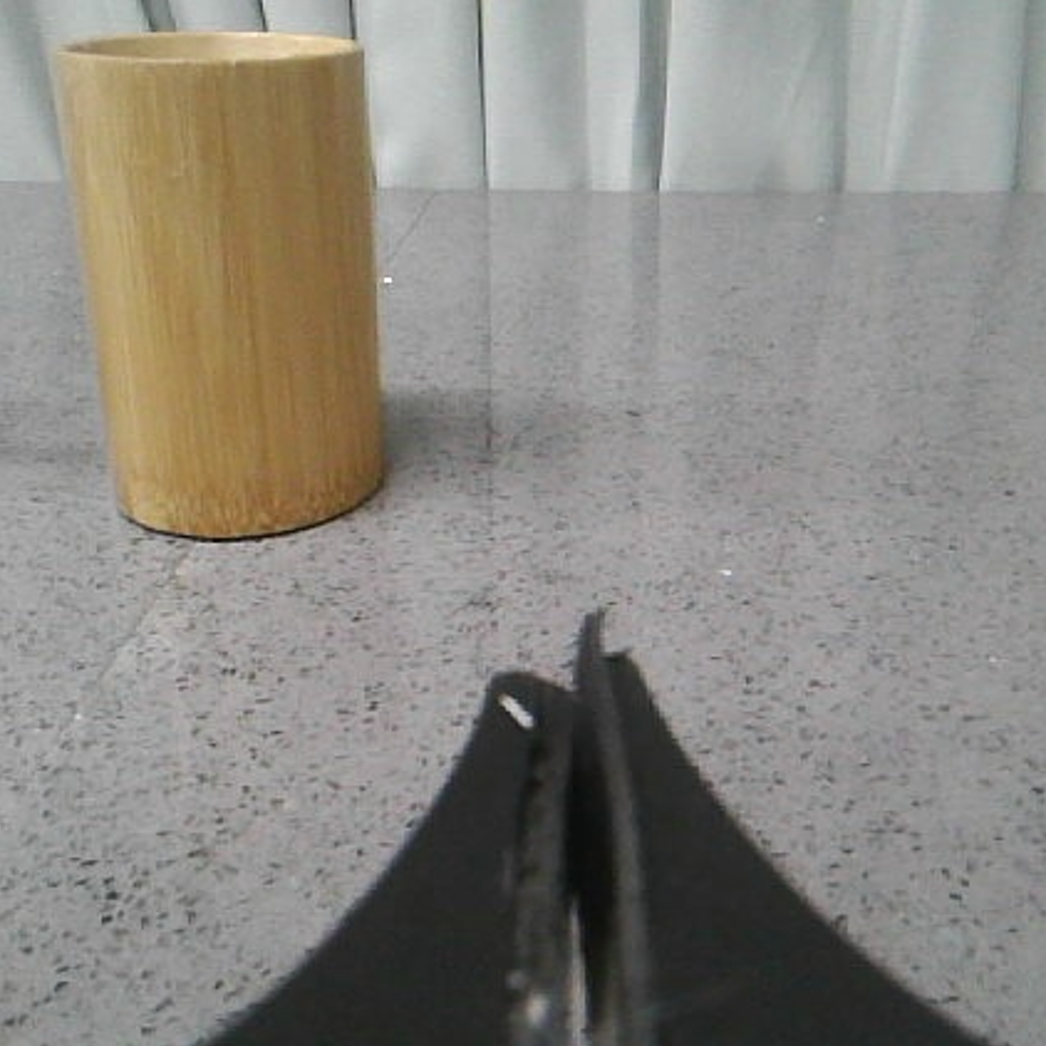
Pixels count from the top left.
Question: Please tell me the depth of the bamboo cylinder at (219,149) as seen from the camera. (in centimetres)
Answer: 30 cm

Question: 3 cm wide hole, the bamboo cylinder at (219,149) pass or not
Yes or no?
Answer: no

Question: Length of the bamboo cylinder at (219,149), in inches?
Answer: 6 in

